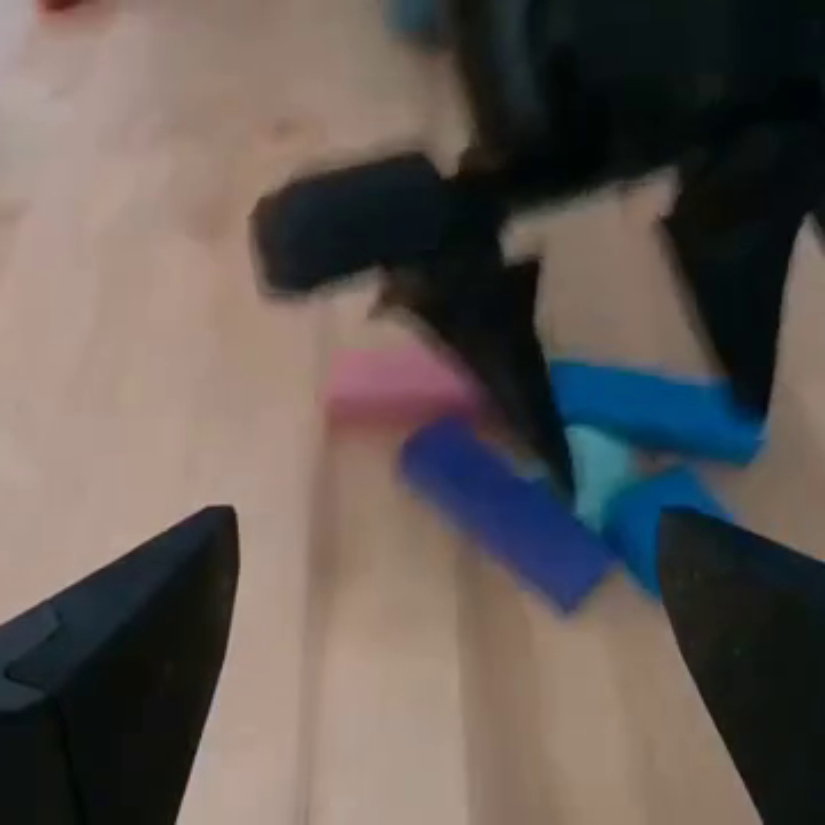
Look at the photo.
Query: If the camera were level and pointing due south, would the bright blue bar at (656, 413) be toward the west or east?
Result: west
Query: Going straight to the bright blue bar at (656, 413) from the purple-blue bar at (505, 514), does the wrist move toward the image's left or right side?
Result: right
